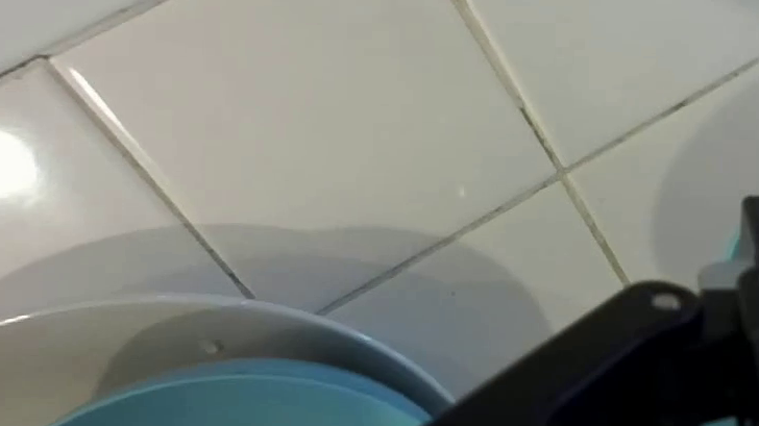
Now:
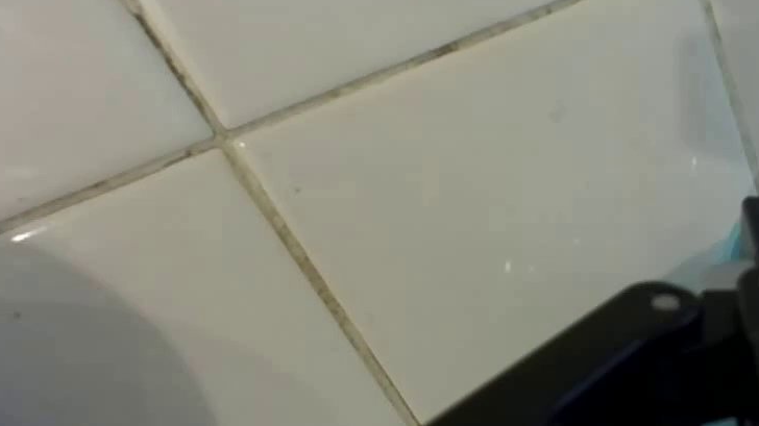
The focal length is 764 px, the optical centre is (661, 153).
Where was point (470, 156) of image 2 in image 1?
[693, 169]
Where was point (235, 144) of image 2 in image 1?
[564, 177]
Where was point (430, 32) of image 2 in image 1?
[669, 97]
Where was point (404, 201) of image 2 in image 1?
[655, 202]
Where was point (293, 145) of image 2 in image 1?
[595, 174]
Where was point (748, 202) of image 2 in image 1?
on the gripper
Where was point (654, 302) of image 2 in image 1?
on the gripper
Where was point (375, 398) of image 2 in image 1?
hidden
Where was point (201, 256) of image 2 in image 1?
[545, 249]
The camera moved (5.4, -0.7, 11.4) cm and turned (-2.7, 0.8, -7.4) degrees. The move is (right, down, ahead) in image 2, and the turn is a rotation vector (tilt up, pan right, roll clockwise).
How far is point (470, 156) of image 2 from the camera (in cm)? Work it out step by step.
Same point in image 1: (693, 169)
Lens distortion: small
Without the rotation = (693, 169) rotated by (2.7, -0.8, 7.4) degrees = (682, 136)
Parallax in x = 682 − 470 = 212 px
Pixels from centre = 682 − 661 = 21 px
Depth = (focal length × move right − pixels from centre × move ahead) ÷ parallax = (764 × 5.4 − 21 × 11.4) ÷ 212 = (4125.6 − 239.4) ÷ 212 = 3886.2 ÷ 212 = 18.3 cm
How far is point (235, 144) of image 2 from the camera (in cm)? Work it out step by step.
Same point in image 1: (564, 177)
Lens distortion: small
Without the rotation = (564, 177) rotated by (2.7, -0.8, 7.4) degrees = (553, 128)
Parallax in x = 553 − 235 = 318 px
Pixels from centre = 553 − 661 = -108 px
Depth = (focal length × move right − pixels from centre × move ahead) ÷ parallax = (764 × 5.4 − (-108) × 11.4) ÷ 318 = (4125.6 − (-1231.2)) ÷ 318 = 5356.8 ÷ 318 = 16.8 cm
